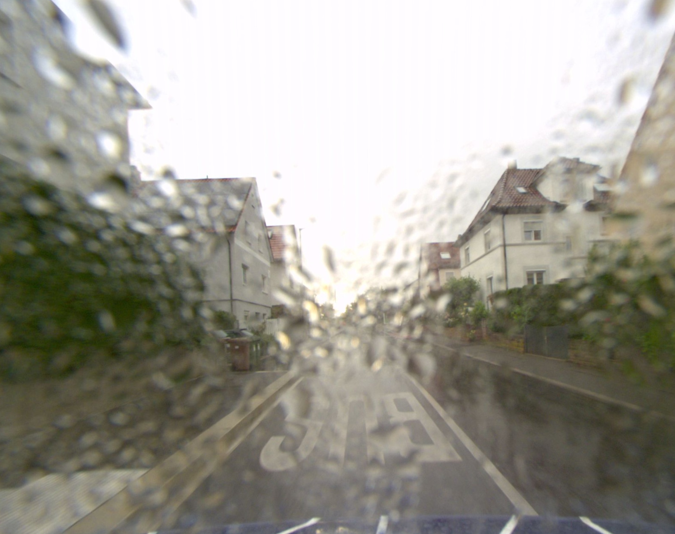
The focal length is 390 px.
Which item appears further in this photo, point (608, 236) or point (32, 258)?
point (608, 236)

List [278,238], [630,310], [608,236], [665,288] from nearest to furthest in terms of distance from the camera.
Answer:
[665,288], [630,310], [608,236], [278,238]

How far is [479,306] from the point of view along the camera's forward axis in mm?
21469

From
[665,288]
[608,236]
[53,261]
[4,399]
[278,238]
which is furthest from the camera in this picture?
[278,238]

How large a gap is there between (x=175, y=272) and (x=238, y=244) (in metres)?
13.3

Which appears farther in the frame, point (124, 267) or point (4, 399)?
point (124, 267)

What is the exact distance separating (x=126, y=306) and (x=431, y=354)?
3680 centimetres

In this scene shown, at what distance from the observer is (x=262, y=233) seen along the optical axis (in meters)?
27.9

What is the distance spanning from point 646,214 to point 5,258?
13.1m

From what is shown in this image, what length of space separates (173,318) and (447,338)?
20.5 meters

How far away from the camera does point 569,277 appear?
68.6ft

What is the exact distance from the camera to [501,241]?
21443mm

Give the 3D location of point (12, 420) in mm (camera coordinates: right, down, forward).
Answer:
(-3919, 1907, 5075)

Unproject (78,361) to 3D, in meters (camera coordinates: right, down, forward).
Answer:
(-3.70, 1.41, 6.04)

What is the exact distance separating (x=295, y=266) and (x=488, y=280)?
66.6 ft

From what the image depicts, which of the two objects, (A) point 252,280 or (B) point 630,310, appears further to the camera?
(A) point 252,280

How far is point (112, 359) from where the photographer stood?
693 cm

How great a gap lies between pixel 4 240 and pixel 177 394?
498 cm

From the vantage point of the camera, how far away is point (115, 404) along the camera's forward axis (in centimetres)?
701

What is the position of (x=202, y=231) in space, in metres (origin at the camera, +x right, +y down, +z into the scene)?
(-6.76, -1.68, 21.67)

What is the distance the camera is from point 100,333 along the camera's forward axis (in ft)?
21.4

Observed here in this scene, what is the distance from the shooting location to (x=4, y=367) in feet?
16.0

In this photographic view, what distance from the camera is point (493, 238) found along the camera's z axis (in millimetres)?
22752
